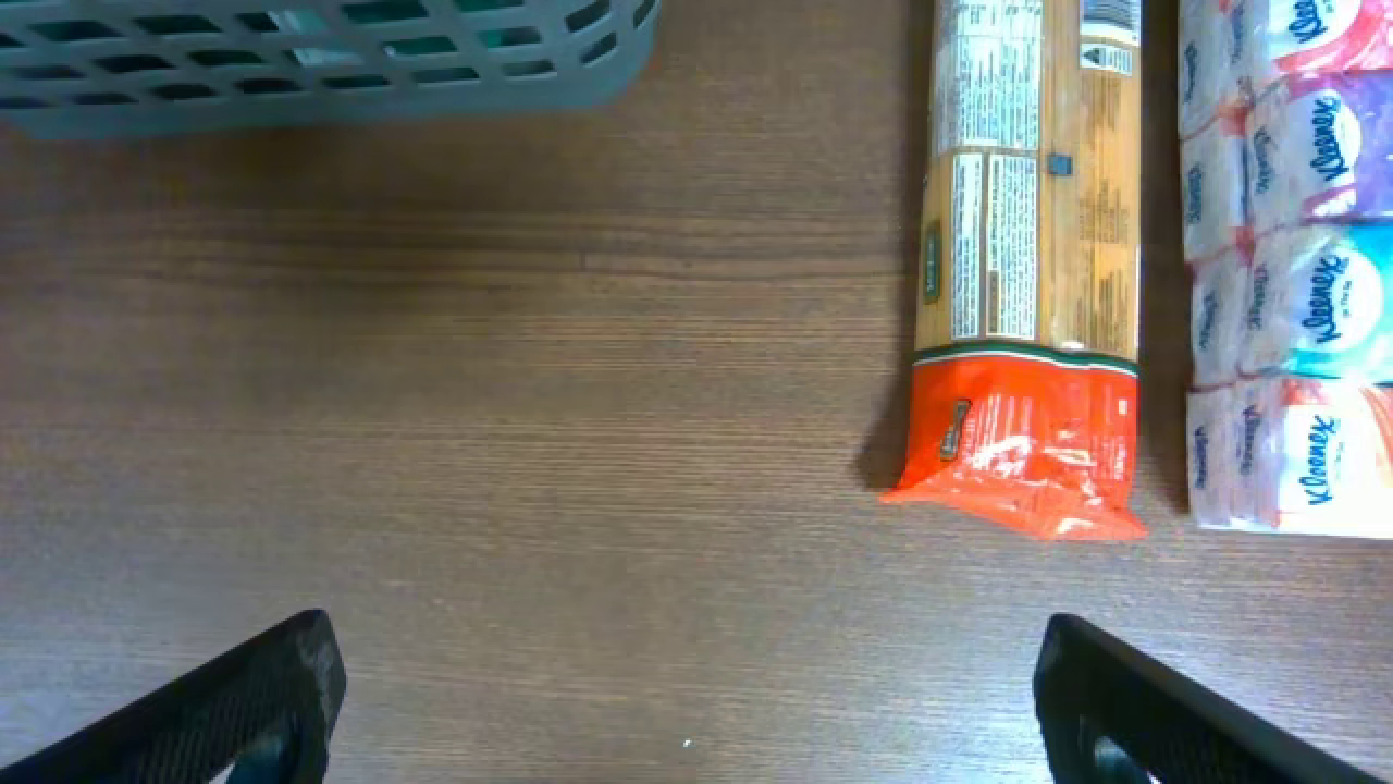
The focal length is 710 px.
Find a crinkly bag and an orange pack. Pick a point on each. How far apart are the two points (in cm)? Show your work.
Crinkly bag: at (1322, 118), depth ≈ 24.1 cm
Orange pack: at (1024, 414), depth ≈ 25.8 cm
Difference across the image ≈ 14.0 cm
Depth difference = 25.8 − 24.1 = 1.7 cm
Straight-line distance = √(difference across the image² + depth difference²) = √(14.0² + 1.7²) = 14.1 cm
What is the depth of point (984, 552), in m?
0.288
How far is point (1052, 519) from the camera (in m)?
0.268
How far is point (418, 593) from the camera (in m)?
0.306
